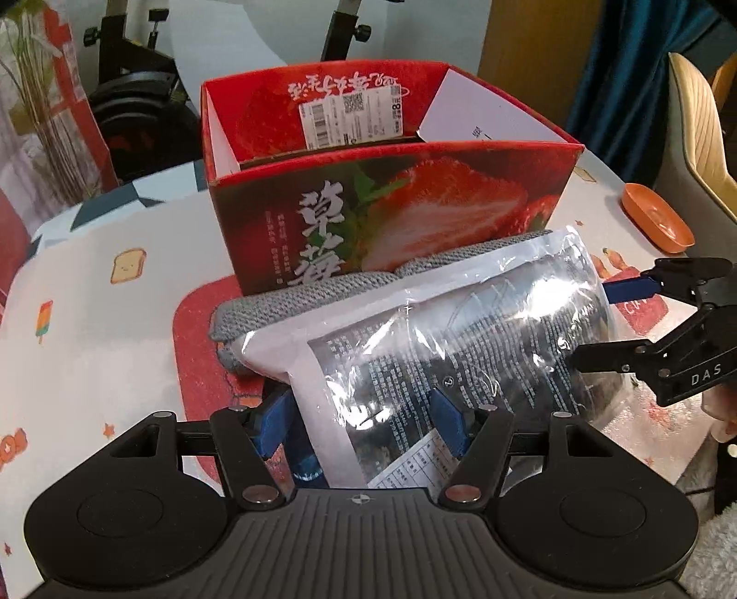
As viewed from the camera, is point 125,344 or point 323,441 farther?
point 125,344

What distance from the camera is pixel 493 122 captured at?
321 millimetres

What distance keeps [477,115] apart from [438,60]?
2.068 ft

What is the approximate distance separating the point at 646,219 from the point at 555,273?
34.5 cm

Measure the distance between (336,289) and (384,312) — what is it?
94 mm

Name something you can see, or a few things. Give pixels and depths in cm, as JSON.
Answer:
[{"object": "grey knitted cloth", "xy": [295, 295], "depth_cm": 22.9}, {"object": "packet", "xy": [465, 341], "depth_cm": 15.8}, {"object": "red strawberry box", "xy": [392, 208], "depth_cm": 22.0}, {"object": "patterned tablecloth", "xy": [92, 323], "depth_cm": 24.6}]

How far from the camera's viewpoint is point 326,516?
0.052 meters

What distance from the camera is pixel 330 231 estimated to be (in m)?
0.216

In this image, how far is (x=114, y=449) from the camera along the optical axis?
0.204 ft

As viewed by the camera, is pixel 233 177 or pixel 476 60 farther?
pixel 476 60

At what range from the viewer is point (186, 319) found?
0.848 ft

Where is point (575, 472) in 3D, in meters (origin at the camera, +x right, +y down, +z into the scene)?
(0.045, 0.035, 0.057)

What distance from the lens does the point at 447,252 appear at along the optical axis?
26.6cm

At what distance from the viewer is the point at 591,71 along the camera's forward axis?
0.610 m

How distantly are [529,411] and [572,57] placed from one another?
3.032 ft

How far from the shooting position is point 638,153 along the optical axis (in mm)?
545

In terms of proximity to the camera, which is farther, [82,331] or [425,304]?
[82,331]

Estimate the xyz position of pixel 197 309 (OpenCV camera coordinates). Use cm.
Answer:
(-13.7, 0.0, 26.5)
